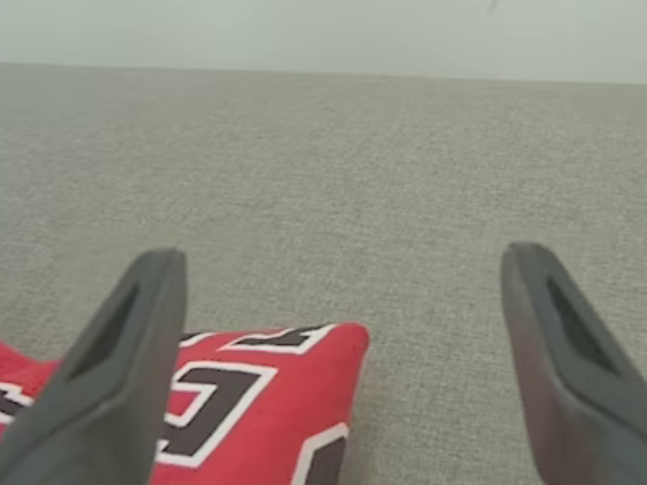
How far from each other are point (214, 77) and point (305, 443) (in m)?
0.338

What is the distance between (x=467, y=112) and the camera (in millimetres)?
384

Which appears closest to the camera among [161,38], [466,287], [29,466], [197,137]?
[29,466]

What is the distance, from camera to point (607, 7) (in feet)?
1.751

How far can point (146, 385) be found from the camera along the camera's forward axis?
0.092 meters

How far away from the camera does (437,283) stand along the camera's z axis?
0.864 ft

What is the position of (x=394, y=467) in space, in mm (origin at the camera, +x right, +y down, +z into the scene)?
(19, 58, 205)

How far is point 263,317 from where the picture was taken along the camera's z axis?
0.259 metres

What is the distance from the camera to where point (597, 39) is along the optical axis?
21.48 inches

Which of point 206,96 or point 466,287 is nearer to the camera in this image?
point 466,287

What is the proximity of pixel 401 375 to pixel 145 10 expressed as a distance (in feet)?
1.657

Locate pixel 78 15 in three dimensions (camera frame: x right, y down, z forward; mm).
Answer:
(-201, -187, 672)

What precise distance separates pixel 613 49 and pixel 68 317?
427 millimetres

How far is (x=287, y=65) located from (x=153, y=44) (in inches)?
4.60

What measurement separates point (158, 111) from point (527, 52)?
282mm

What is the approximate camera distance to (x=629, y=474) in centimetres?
7.3

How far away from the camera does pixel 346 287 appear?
0.878 feet

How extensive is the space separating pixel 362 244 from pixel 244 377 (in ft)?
0.380

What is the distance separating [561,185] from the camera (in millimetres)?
308

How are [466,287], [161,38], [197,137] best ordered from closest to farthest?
1. [466,287]
2. [197,137]
3. [161,38]

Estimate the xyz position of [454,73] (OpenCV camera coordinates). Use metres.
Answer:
(0.098, -0.126, 0.591)

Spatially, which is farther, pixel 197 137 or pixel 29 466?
pixel 197 137
